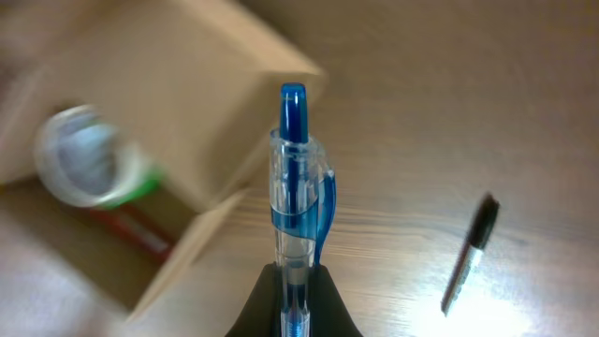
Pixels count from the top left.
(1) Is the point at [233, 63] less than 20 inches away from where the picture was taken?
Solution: yes
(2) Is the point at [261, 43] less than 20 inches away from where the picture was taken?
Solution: yes
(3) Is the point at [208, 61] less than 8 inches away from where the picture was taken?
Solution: no
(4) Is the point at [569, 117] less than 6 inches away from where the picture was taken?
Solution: no
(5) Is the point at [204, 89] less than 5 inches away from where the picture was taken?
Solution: no
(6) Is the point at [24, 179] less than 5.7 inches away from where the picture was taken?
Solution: no
